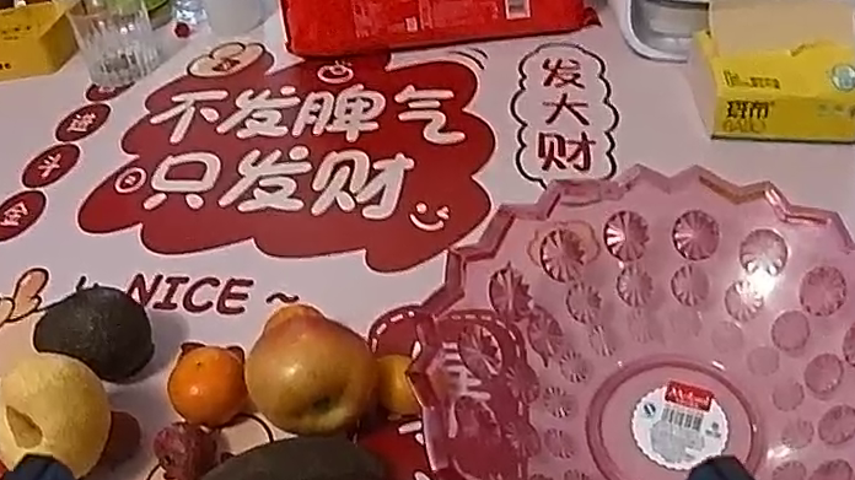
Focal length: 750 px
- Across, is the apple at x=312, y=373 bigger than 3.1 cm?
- Yes.
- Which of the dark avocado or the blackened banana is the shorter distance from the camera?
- I'd say the blackened banana.
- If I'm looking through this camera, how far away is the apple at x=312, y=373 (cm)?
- Around 35.7 cm.
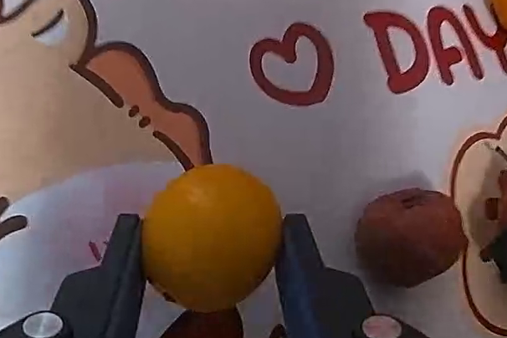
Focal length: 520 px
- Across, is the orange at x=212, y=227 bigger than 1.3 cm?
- Yes.
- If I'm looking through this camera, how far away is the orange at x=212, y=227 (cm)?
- Around 10.4 cm.
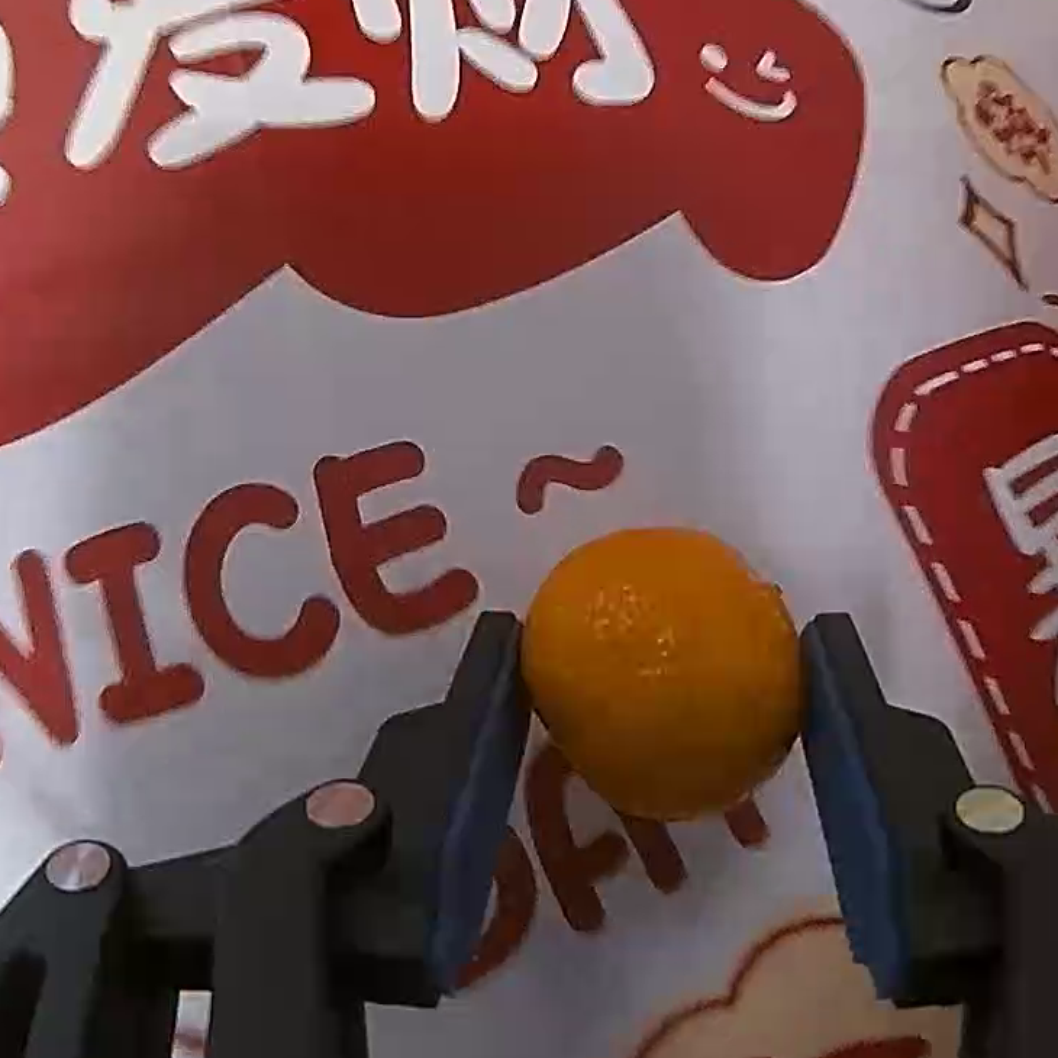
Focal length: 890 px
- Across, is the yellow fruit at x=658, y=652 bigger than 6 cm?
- No.
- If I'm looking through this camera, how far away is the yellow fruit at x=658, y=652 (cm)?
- Around 10.5 cm.
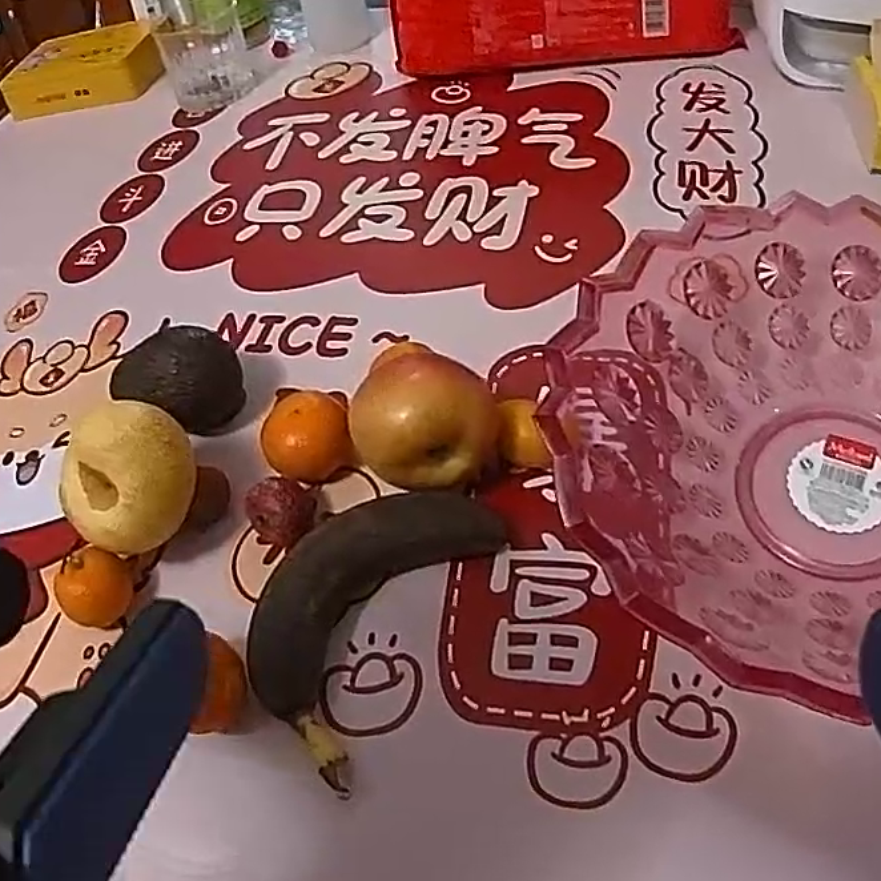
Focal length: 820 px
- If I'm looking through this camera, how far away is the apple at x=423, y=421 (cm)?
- Around 34.0 cm.
